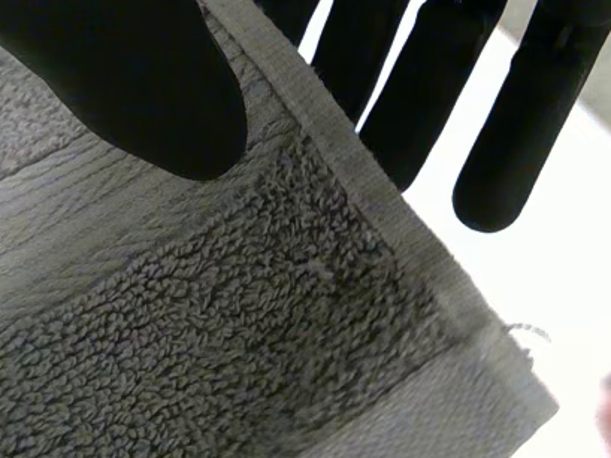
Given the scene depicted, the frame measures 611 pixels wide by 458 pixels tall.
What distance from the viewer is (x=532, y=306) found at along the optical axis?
0.33 m

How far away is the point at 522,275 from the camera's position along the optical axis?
340mm

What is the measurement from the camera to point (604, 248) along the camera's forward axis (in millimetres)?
418

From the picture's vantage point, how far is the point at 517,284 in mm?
332

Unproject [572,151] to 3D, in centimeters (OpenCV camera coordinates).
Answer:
(23.3, -6.8, 51.0)

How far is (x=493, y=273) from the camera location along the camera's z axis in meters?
0.33

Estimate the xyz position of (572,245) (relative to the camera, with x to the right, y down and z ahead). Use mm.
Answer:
(181, 11, 396)

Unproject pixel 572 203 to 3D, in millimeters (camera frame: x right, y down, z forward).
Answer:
(201, -19, 439)

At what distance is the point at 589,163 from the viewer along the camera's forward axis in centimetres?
51.1

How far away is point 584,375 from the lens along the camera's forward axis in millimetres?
311

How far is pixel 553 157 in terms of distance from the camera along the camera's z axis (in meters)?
0.48

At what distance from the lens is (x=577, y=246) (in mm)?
397
